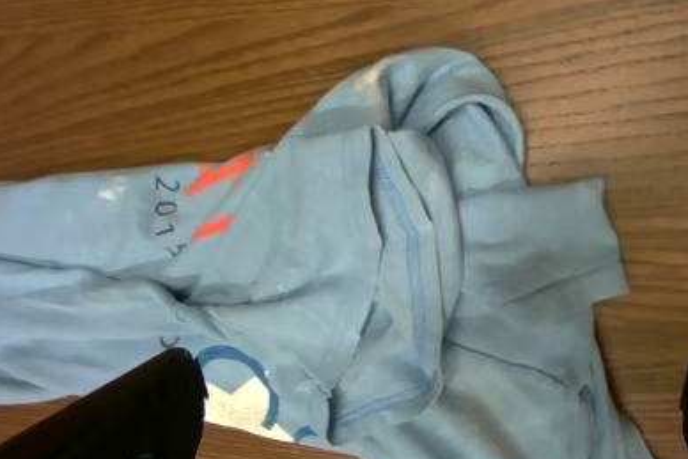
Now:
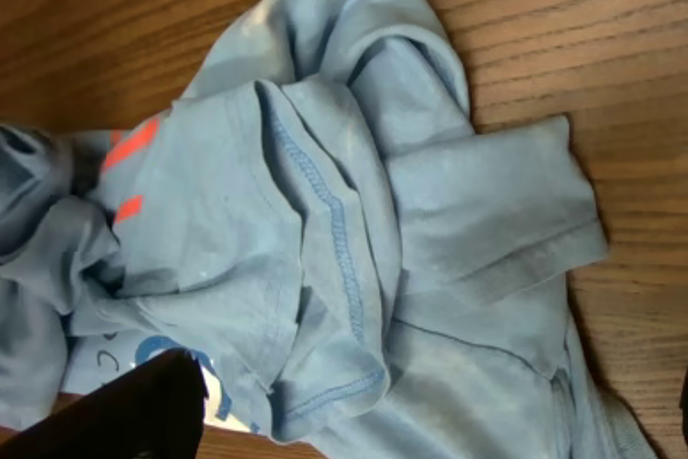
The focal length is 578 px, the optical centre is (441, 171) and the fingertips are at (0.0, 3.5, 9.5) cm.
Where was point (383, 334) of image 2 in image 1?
[441, 346]
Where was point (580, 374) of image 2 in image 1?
[602, 390]
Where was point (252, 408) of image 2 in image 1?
[309, 413]
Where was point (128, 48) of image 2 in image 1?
[205, 95]
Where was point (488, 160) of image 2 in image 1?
[539, 207]
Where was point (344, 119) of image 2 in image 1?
[432, 163]
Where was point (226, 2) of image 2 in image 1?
[297, 66]
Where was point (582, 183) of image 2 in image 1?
[610, 231]
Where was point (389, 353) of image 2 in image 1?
[442, 365]
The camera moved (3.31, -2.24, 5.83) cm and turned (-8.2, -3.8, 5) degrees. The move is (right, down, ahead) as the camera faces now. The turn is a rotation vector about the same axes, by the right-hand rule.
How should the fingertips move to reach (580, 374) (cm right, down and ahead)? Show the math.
In image 1: (602, 390)
Lens distortion: small
With the camera's turn undone = (602, 390) rotated by (8.2, 3.8, -5) degrees = (651, 287)
Parallax in y = 287 - 374 = -87 px
Pixels from centre = 287 - 171 = 116 px
Depth = (focal length · move down - pixels from centre · move ahead) / parallax = (578 · (-2.24) - 116 · 5.83) / (-87) = (-1294.72 - 676.28) / (-87) = -1971 / (-87) = 22.7 cm
Right of the camera = (x - centre x) · depth / focal length = (580 - 441) · 22.7 / 578 = 5.5 cm
Down from the camera = (y - centre y) · depth / focal length = (374 - 171) · 22.7 / 578 = 8.0 cm
Offset = (right, down, depth) - fingertips = (5.5, 8.0, 22.7) - (0.0, 3.5, 9.5) = (5.5, 4.5, 13.2) cm
Between the fingers? no
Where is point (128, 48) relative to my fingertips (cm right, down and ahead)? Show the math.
In image 1: (205, 95)
Lens distortion: small
With the camera's turn undone = (205, 95) rotated by (8.2, 3.8, -5) degrees = (234, 31)
Parallax in x = 234 - 128 = 106 px
Pixels from centre = 234 - 441 = -207 px
Depth = (focal length · move right - pixels from centre · move ahead) / parallax = (578 · 3.31 - (-207) · 5.83) / 106 = (1913.18 - (-1206.81)) / 106 = 3119.99 / 106 = 29.4 cm
Right of the camera ≈ -16.1 cm
Down from the camera ≈ -6.3 cm
Offset = (right, down, depth) - fingertips = (-16.1, -6.3, 29.4) - (0.0, 3.5, 9.5) = (-16.1, -9.8, 19.9) cm
Between the fingers? no
